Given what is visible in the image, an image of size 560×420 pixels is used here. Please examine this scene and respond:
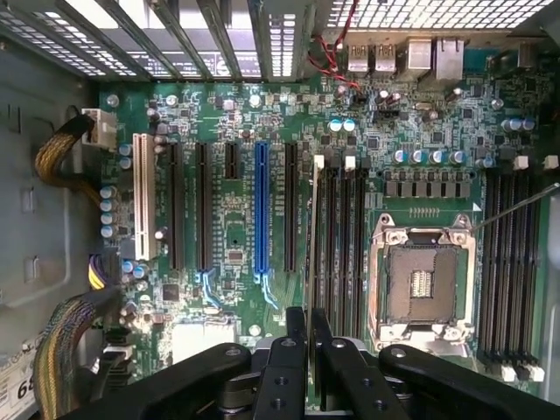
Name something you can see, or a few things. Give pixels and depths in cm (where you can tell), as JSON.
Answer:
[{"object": "ram", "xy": [313, 245]}, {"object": "empty processor socket", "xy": [422, 283], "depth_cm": 24.9}]

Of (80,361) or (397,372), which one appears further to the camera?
(80,361)

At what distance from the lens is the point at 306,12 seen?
147mm

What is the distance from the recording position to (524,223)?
245 millimetres

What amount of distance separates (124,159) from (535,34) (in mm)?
274

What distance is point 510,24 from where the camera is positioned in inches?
7.73

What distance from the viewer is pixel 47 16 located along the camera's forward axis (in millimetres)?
148

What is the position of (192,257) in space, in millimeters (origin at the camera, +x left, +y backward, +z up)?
(63, -249, -32)

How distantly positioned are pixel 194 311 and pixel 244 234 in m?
0.07

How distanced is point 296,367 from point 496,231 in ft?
0.71

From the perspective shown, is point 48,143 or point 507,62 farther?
point 507,62

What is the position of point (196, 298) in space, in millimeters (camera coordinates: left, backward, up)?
(61, -252, -62)

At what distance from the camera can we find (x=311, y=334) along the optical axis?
0.421ft

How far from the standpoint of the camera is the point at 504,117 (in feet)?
0.79

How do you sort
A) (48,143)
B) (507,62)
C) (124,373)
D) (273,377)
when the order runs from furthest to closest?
(124,373), (507,62), (48,143), (273,377)

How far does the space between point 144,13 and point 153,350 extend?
0.22 meters

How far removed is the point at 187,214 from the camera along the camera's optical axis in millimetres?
247

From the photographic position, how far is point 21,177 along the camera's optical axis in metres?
0.18
